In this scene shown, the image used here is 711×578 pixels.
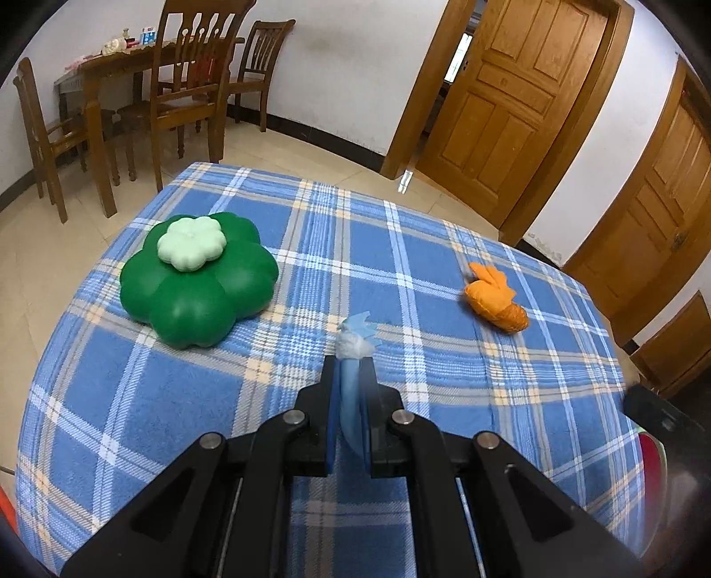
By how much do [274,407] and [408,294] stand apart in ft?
0.392

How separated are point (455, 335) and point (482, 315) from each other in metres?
0.033

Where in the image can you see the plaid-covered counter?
(222,387)

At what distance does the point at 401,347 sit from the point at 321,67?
1911 mm

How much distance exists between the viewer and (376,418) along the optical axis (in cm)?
7.9

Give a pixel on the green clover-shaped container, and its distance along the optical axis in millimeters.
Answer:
(198, 278), 121 millimeters

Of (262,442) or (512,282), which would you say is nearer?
(262,442)

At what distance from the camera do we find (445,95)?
1565mm

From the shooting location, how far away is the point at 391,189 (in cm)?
156.5

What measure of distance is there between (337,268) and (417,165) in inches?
79.28

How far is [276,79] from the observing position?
4.822 ft

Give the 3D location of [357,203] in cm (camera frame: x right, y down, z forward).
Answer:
(0.5, -8.7, 25.3)

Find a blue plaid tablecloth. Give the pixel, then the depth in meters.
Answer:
(311, 249), 0.195 meters

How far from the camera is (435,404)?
5.57 inches

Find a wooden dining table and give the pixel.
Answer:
(133, 58)

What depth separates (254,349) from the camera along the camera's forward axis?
5.33 inches

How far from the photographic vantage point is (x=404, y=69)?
1145 millimetres

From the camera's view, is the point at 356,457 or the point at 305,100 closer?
the point at 356,457

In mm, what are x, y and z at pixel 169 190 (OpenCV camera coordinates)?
(-169, -95, 198)

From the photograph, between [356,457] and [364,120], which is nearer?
[356,457]

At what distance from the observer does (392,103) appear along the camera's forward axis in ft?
4.369
